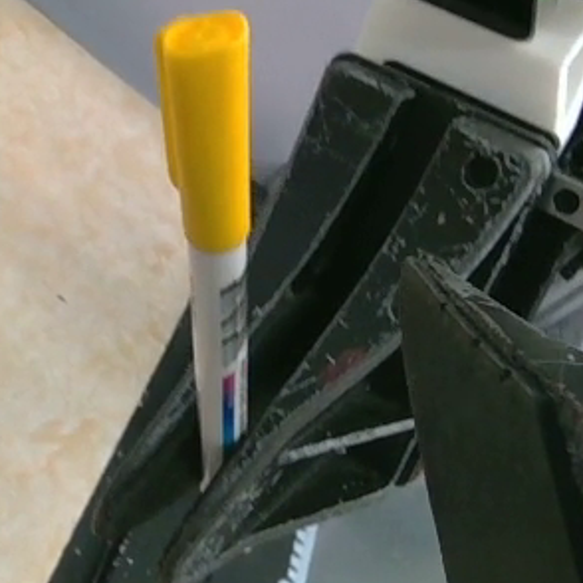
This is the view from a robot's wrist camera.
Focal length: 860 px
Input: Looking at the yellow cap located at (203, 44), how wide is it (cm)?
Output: 1.1
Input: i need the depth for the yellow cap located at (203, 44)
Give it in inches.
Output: 4.3
